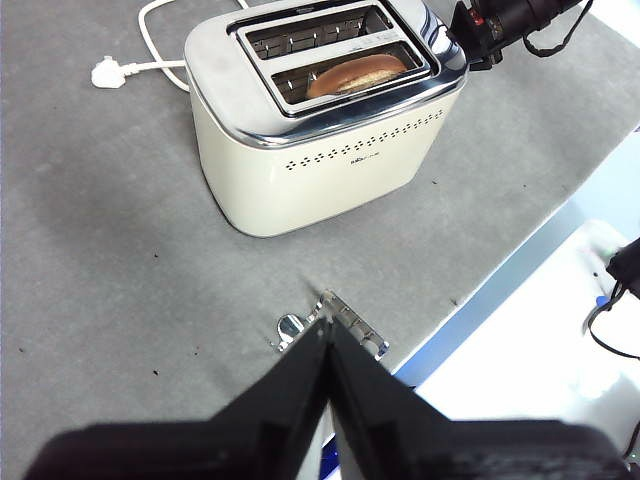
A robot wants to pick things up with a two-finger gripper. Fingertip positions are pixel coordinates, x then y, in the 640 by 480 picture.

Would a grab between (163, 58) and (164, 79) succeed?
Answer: No

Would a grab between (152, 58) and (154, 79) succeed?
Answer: Yes

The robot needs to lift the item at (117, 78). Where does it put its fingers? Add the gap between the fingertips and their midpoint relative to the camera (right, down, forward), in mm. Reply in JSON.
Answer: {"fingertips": [[97, 58], [145, 88]], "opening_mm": 78, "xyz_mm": [-259, -211, 574]}

